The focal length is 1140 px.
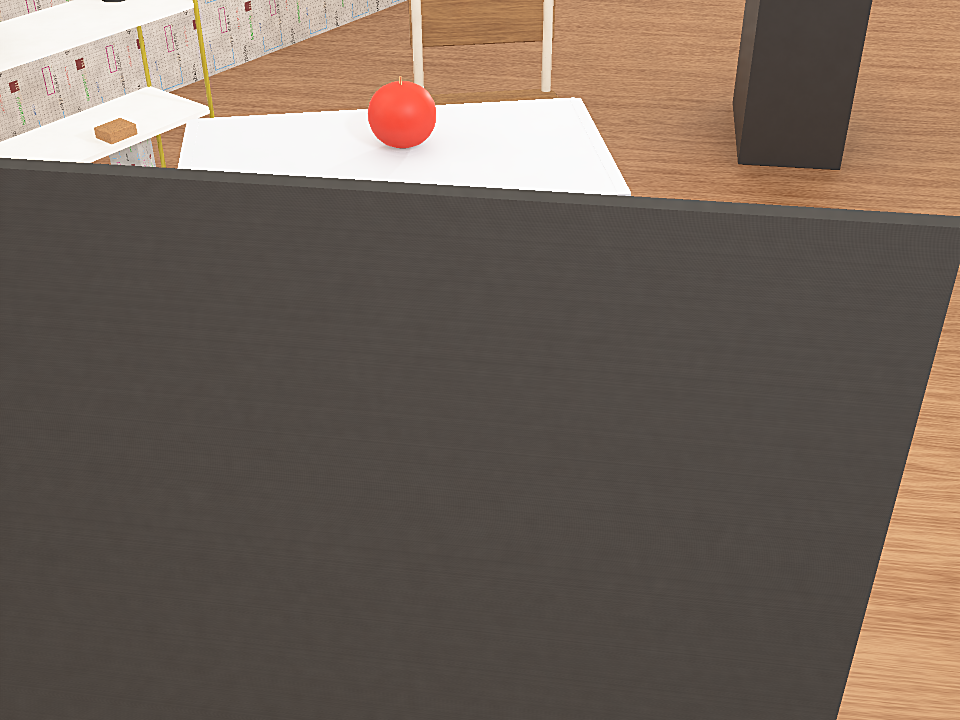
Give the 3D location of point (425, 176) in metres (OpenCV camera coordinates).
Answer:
(-0.063, -0.213, 1.328)

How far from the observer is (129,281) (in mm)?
1033

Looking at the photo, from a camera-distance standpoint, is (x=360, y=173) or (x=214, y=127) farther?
(x=214, y=127)

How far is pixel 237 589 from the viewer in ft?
4.10

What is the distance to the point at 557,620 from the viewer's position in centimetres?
120.3

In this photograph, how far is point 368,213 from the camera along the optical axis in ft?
3.14

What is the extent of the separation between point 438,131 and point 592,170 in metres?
0.22

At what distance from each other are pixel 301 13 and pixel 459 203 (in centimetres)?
443.5

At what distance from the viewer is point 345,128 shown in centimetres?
144.3

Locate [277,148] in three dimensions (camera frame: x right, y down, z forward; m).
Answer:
(-0.247, -0.258, 1.394)

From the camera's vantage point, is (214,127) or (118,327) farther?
(214,127)

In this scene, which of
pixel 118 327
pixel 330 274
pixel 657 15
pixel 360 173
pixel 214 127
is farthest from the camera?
pixel 657 15

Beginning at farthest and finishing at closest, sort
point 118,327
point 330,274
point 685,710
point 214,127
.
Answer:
point 214,127 → point 685,710 → point 118,327 → point 330,274

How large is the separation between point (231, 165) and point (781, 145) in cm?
300.2

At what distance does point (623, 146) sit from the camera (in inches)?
164.78

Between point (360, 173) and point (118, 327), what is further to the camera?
point (360, 173)

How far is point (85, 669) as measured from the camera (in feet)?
4.49

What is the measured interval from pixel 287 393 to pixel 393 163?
1.285ft

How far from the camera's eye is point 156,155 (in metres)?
4.14

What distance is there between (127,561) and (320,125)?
0.58 meters

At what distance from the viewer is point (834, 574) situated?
1.11m

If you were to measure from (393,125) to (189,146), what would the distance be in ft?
0.85

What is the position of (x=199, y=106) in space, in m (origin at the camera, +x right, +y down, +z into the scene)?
(-0.642, -0.580, 2.613)
